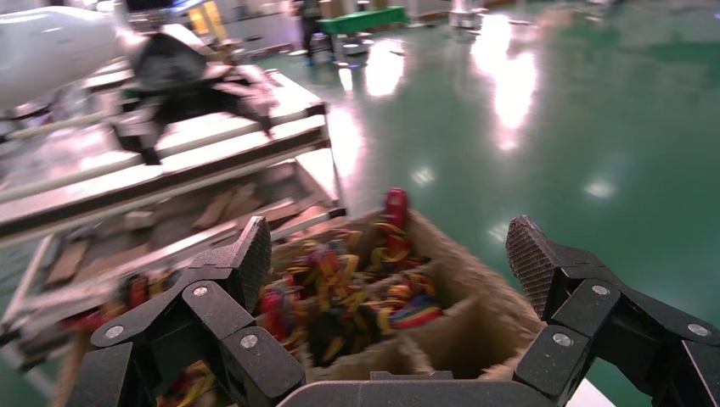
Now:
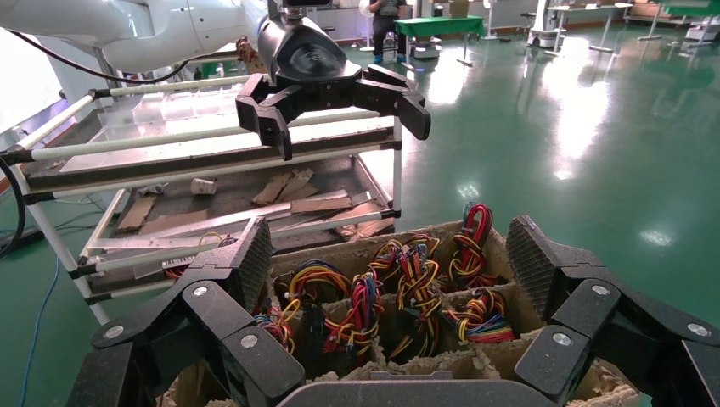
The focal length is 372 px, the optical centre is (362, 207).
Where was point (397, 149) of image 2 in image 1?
[330, 148]
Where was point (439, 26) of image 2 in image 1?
[363, 21]
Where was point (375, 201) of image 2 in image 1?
[322, 203]
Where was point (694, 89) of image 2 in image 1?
[607, 48]
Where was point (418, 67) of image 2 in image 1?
[352, 63]
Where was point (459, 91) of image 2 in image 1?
[396, 81]
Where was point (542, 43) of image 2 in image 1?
[464, 24]
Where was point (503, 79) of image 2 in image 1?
[436, 63]
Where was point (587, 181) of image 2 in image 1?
[526, 149]
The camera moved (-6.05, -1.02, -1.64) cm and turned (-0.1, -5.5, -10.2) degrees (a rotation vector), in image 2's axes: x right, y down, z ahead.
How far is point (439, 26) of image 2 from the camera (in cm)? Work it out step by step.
In image 1: (363, 21)
Lens distortion: small
Without the rotation = (363, 21) rotated by (0.1, 5.5, 10.2) degrees = (432, 25)
Parallax in x = 432 − 439 = -7 px, too small to triangulate
Estimated depth ≈ 428.8 cm
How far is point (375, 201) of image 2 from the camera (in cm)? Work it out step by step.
In image 1: (322, 203)
Lens distortion: small
Without the rotation = (322, 203) rotated by (0.1, 5.5, 10.2) degrees = (359, 199)
Parallax in x = 359 − 375 = -16 px
Pixels from centre = 359 − 362 = -3 px
Depth = (focal length × move right − pixels from centre × move ahead) / parallax = (372 × (-6.05) − (-3) × (-1.64)) / (-16) = (-2250.6 − 4.92) / (-16) = -2255.52 / (-16) = 141.0 cm
